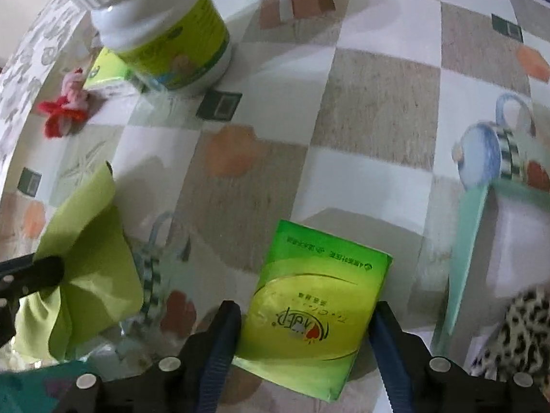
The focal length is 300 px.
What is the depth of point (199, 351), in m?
0.079
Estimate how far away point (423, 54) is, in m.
0.140
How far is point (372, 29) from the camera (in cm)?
14.7
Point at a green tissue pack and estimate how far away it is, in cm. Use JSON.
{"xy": [317, 309], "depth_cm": 10.3}
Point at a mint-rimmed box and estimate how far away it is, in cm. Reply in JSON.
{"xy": [469, 226], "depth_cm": 10.1}
